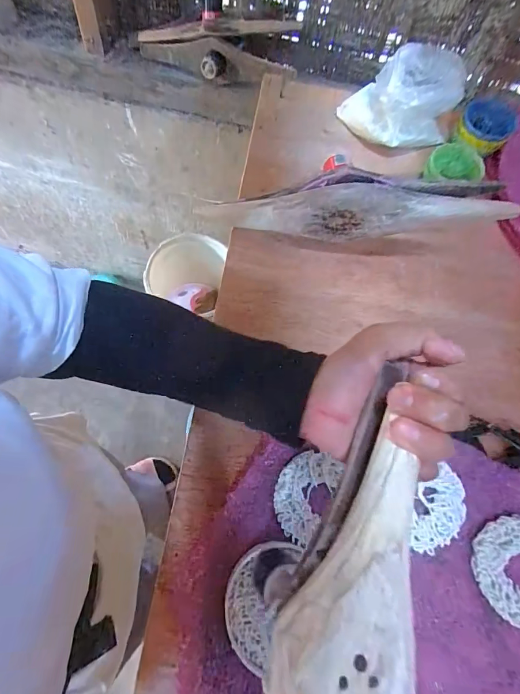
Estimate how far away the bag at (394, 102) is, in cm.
46.3
